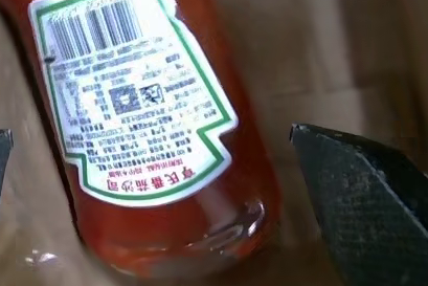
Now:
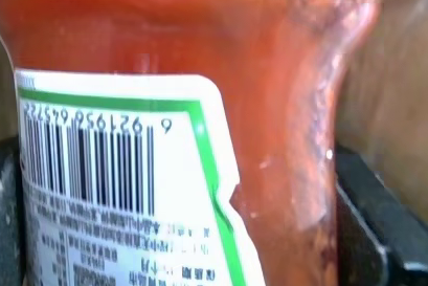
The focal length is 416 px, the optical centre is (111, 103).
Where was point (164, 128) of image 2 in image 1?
moved
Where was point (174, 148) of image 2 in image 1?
moved
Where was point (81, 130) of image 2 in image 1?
moved
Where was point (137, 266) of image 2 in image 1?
moved
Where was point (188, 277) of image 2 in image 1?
moved
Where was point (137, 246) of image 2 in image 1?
moved
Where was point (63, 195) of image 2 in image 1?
moved
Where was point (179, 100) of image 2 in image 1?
moved
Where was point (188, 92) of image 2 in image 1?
moved
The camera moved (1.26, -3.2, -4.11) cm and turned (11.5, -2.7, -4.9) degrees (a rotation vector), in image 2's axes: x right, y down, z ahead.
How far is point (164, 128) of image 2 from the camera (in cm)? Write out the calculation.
Match in image 1: it moved, so can't triangulate
Depth ≈ 5.7 cm
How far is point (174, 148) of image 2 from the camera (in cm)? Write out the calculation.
Match in image 1: it moved, so can't triangulate
Depth ≈ 5.8 cm
